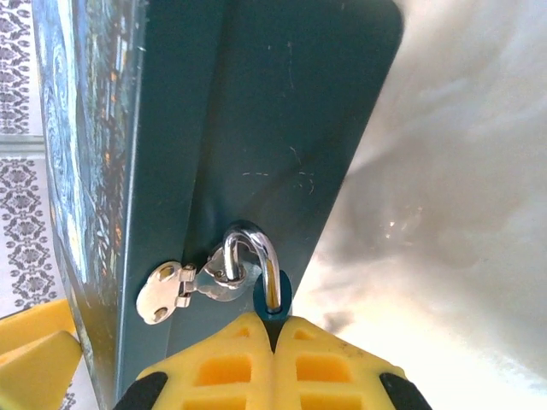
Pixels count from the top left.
farther one between point <365, 317> and the silver hasp seen at <184, 286> = point <365, 317>
farther one between the tiny blue padlock seen at <273, 296> and point <349, 377> = the tiny blue padlock seen at <273, 296>
farther one between the Starry Night box seen at <256, 128> and point <136, 93> = the Starry Night box seen at <256, 128>
farther one between point <444, 309> and point <199, 142> = point <444, 309>
estimated 3D distance, point <468, 160> to point <349, 377> = 6.2 cm
distance from camera to point <123, 274> = 8.3 cm
lens-to-point <468, 160> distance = 8.7 cm
